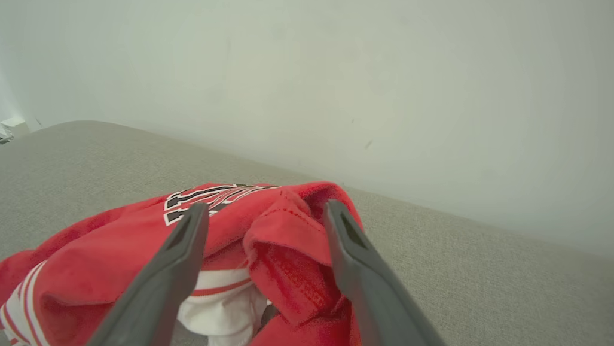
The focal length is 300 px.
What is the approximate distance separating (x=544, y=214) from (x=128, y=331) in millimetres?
564

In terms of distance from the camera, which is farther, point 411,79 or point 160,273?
point 411,79

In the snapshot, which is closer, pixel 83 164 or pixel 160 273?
pixel 160 273

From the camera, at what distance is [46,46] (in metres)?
0.680

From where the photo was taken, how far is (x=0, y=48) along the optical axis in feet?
2.457

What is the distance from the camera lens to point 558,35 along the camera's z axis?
37.3cm

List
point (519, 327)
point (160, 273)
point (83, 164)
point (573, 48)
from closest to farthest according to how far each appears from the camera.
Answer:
1. point (160, 273)
2. point (519, 327)
3. point (573, 48)
4. point (83, 164)

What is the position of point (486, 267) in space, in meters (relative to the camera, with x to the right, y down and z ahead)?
(0.162, 0.086, 0.269)

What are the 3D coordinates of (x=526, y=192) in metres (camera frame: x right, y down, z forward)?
(0.324, 0.030, 0.455)

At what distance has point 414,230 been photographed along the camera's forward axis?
313mm

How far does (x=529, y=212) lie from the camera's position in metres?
0.465

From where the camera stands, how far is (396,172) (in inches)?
20.15

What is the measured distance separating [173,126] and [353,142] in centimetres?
40.1

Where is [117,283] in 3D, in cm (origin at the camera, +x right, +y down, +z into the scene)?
(-10.4, 6.0, 14.5)

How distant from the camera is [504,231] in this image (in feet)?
1.049

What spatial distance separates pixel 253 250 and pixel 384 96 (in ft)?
1.310

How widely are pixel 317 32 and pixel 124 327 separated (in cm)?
47.8

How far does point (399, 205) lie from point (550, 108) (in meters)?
0.240

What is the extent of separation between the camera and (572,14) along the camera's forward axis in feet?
1.183

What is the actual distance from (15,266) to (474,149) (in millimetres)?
538

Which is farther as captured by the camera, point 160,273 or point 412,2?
point 412,2

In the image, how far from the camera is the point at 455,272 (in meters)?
0.262

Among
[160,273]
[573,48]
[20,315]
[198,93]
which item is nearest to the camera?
[160,273]
